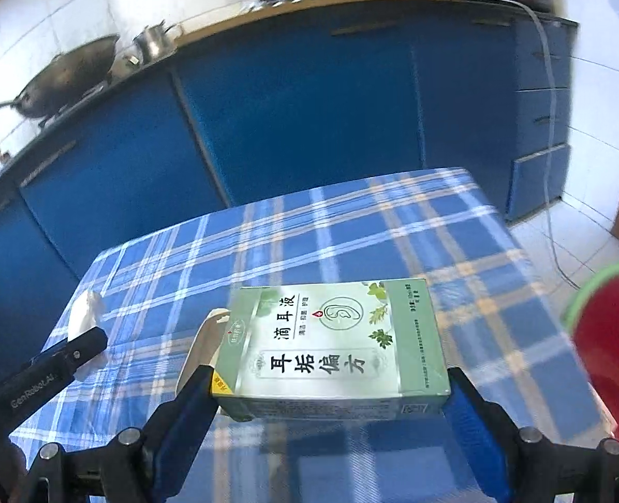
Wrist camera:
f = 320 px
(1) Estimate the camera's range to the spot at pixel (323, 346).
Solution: 4.3 inches.
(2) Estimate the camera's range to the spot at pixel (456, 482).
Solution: 4.5 inches.
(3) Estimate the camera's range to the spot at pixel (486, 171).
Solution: 32.6 inches.
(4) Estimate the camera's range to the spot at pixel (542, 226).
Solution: 38.7 inches.
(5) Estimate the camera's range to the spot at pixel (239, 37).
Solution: 17.9 inches.
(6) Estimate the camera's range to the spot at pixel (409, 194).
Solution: 12.7 inches.
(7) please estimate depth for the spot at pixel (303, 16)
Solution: 18.3 inches.
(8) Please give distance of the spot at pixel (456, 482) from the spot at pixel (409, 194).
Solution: 10.8 inches.
